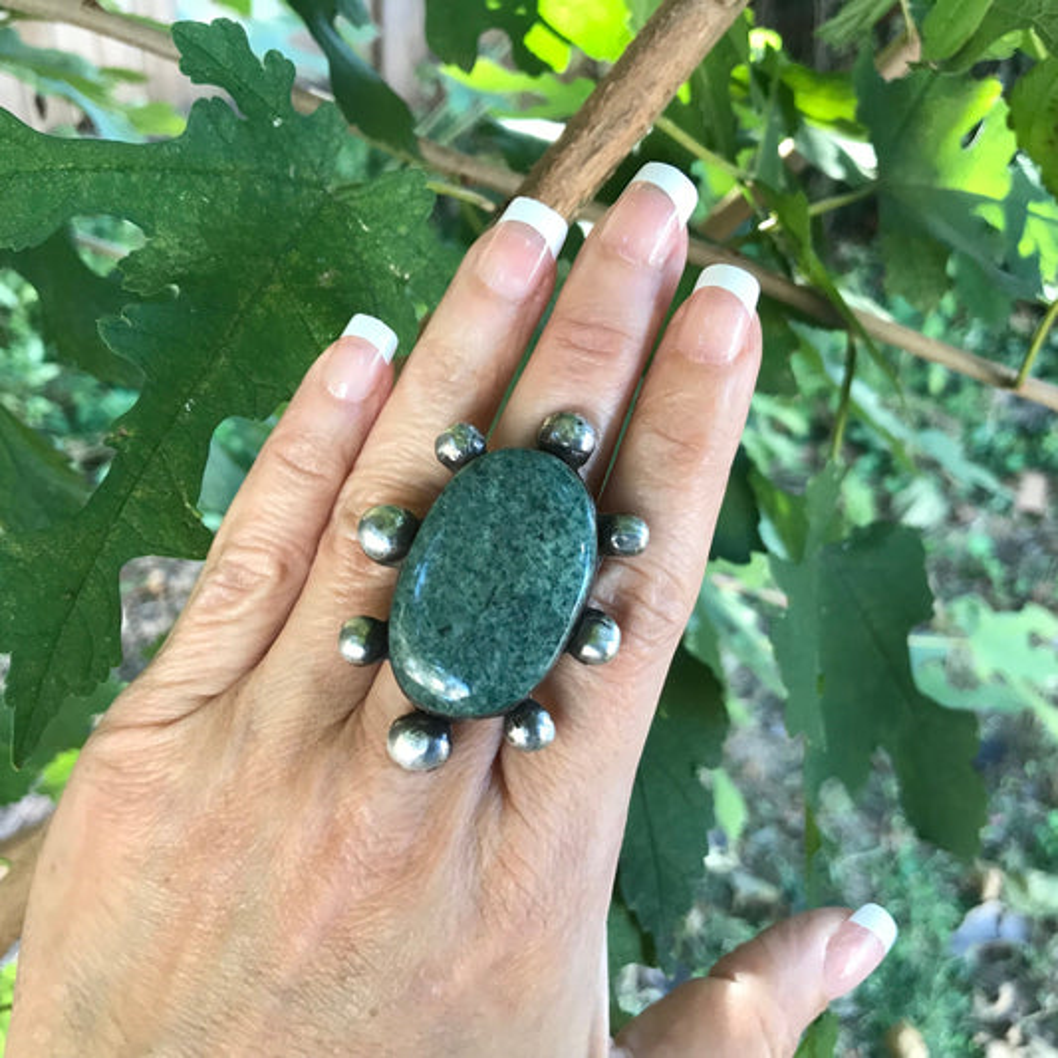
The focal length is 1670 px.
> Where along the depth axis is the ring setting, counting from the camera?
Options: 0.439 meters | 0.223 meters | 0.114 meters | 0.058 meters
0.223 meters
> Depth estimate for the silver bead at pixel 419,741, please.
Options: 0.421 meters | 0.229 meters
0.229 meters
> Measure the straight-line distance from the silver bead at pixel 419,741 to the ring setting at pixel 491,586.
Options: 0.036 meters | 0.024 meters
0.024 meters
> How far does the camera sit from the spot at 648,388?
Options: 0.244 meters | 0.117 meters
0.244 meters
